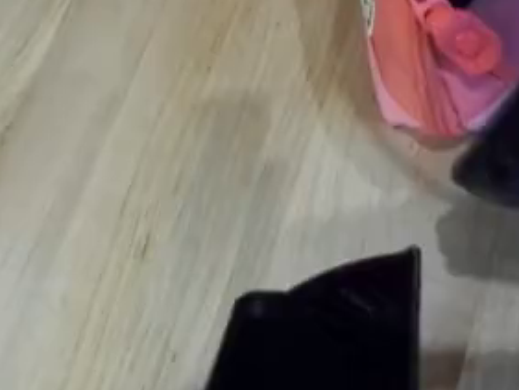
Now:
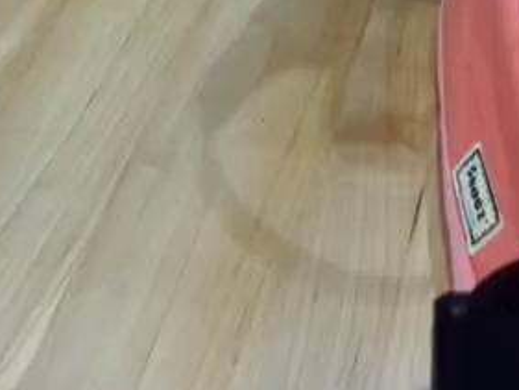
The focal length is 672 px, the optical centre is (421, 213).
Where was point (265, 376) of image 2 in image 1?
[232, 83]
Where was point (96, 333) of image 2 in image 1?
[96, 40]
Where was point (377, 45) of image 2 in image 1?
out of view
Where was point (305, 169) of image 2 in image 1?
out of view
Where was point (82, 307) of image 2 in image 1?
[84, 18]
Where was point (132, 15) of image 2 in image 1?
out of view
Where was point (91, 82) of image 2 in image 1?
out of view
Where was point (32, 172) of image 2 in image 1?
out of view
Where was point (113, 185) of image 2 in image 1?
out of view
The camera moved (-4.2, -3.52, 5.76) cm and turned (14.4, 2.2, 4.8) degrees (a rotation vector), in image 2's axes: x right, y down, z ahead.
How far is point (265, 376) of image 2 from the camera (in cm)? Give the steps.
Match in image 1: (232, 83)
Lens distortion: small
Corrected for the turn = (232, 83) rotated by (-14.4, -2.2, -4.8) degrees = (203, 270)
Shift in y = 270 - 376 = -106 px
Pixels from centre = 270 - 213 = 57 px
Depth = (focal length * move down - pixels from centre * move ahead) / shift = (672 * (-3.52) - 57 * 5.76) / (-106) = (-2365.44 - 328.32) / (-106) = -2693.76 / (-106) = 25.4 cm
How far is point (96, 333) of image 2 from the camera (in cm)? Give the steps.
Match in image 1: (96, 40)
Lens distortion: small
Corrected for the turn = (96, 40) rotated by (-14.4, -2.2, -4.8) degrees = (67, 239)
Shift in y = 239 - 333 = -94 px
Pixels from centre = 239 - 213 = 26 px
Depth = (focal length * move down - pixels from centre * move ahead) / shift = (672 * (-3.52) - 26 * 5.76) / (-94) = (-2365.44 - 149.76) / (-94) = -2515.2 / (-94) = 26.8 cm
